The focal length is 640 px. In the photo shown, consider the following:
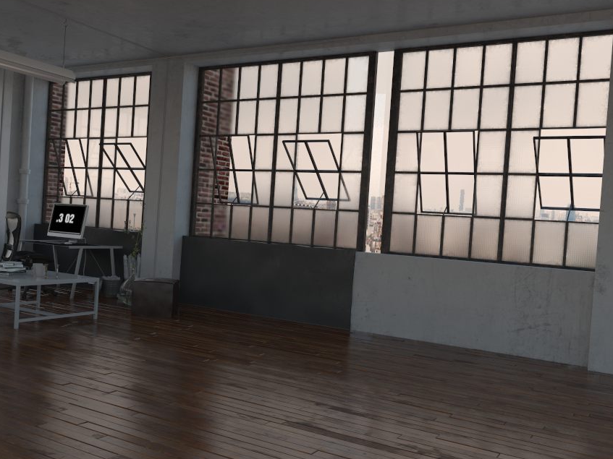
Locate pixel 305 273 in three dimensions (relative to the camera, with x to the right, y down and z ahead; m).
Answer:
(-0.01, 0.52, 7.54)

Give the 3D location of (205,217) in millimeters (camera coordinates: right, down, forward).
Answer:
(-1350, -154, 8509)

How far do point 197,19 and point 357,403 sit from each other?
4.52m

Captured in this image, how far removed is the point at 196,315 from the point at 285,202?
174 centimetres

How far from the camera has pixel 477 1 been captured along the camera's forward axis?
5.87 meters

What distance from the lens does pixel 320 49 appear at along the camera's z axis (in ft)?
24.2

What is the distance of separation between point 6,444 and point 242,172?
18.1 feet

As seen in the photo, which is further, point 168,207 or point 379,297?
point 168,207

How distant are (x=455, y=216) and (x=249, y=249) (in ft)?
8.43

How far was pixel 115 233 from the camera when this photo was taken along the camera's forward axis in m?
9.11

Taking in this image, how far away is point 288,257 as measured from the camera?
7.67m

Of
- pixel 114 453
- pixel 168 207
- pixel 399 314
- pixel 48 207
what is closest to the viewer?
pixel 114 453

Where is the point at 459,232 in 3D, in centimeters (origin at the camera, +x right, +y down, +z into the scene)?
(162, 3, 682)

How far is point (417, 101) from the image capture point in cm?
708

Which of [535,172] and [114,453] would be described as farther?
[535,172]

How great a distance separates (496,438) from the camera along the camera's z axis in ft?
12.2

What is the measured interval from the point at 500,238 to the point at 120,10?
4571 millimetres

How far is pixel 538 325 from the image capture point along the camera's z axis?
627 cm

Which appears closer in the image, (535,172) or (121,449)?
(121,449)

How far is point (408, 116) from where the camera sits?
23.4 feet

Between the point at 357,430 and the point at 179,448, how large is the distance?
1.06 m

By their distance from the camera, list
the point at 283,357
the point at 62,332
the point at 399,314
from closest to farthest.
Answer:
the point at 283,357 → the point at 62,332 → the point at 399,314

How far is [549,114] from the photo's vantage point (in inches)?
253
